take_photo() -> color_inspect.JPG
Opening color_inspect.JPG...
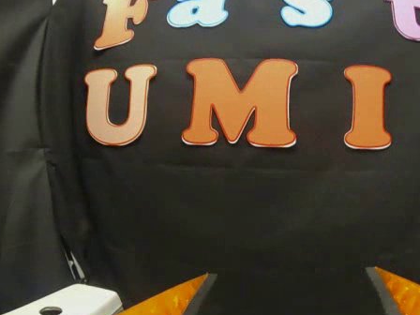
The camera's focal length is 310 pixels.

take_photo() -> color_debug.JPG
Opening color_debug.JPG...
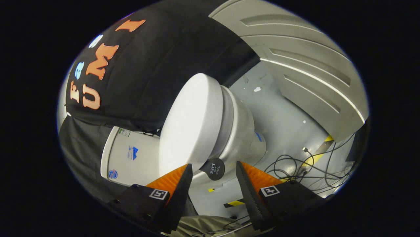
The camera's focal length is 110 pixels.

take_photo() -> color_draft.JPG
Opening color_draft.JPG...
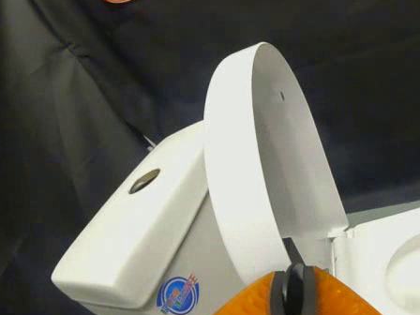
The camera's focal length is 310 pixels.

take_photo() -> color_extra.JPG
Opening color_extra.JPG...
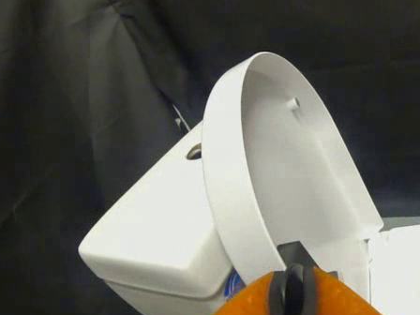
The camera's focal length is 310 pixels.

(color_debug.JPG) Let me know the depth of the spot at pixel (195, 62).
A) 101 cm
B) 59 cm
B) 59 cm

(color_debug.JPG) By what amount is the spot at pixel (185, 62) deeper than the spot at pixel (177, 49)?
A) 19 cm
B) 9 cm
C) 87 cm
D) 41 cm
B) 9 cm

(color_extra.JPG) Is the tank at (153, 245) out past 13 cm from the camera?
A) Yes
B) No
A) Yes

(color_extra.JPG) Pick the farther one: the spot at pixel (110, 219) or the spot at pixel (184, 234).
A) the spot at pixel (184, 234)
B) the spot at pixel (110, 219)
B) the spot at pixel (110, 219)

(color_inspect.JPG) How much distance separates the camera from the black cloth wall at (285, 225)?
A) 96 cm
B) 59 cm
A) 96 cm

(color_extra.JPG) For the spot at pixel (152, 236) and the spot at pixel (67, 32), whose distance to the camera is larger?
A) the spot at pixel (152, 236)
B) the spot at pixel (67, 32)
B) the spot at pixel (67, 32)

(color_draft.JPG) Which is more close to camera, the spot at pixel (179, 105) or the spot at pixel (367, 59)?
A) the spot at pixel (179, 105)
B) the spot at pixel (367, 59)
B) the spot at pixel (367, 59)

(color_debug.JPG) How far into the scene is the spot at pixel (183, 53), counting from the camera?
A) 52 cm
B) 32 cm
A) 52 cm

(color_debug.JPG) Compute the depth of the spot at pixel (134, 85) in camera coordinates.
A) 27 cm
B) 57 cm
B) 57 cm

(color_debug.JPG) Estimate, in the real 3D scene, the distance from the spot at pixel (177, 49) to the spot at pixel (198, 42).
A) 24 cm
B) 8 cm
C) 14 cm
C) 14 cm

